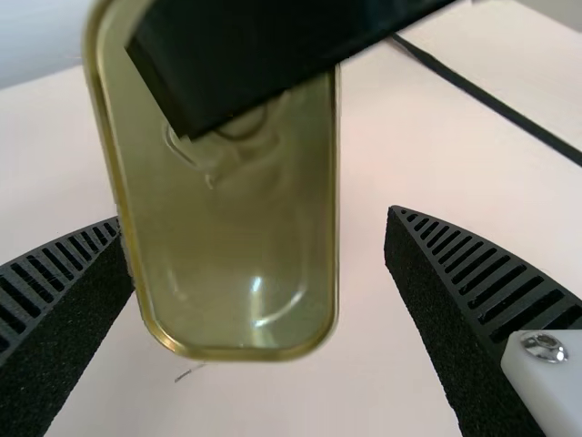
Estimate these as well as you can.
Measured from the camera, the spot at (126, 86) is 94 mm away.
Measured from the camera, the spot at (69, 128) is 309 mm away.
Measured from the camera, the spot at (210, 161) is 104 mm away.
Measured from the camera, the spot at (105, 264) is 98 mm away.
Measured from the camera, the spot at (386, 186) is 313 mm away.
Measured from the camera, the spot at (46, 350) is 74 mm away.
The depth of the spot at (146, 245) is 102 mm.
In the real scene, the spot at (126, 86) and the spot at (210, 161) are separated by 29 mm, point to point.
